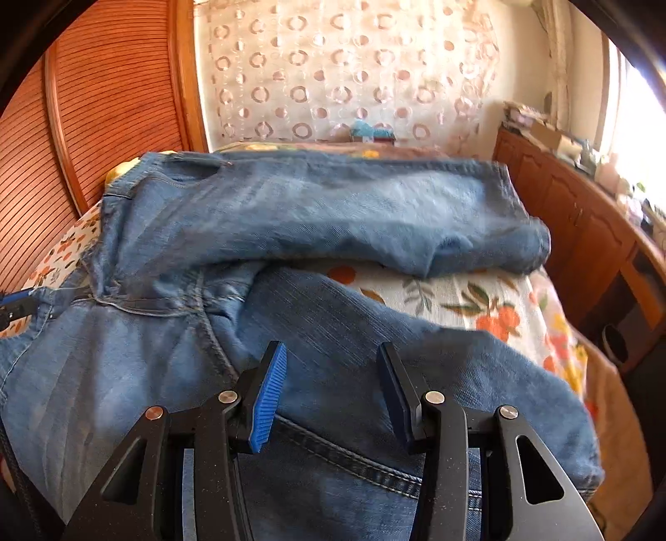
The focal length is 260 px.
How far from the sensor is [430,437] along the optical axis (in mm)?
61

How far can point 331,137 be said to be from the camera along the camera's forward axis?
1740mm

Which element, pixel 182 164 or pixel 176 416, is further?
pixel 182 164

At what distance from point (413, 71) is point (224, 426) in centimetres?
202.0

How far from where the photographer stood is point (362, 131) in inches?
62.99

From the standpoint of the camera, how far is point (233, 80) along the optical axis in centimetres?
144.6

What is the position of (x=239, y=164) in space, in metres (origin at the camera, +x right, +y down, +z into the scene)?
(-0.113, -0.149, 0.280)

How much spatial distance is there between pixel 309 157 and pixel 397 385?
29.1 centimetres

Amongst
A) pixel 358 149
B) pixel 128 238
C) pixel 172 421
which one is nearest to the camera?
pixel 172 421

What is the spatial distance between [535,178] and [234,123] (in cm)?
220.1

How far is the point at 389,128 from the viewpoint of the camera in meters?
1.611

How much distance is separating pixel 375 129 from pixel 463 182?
1.689 m

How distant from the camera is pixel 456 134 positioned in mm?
1496

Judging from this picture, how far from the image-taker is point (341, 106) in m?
1.561

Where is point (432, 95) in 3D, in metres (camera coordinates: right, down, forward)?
(0.707, -1.323, 1.355)

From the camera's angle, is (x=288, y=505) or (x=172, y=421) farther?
(x=288, y=505)

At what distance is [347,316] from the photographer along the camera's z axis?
0.457 ft
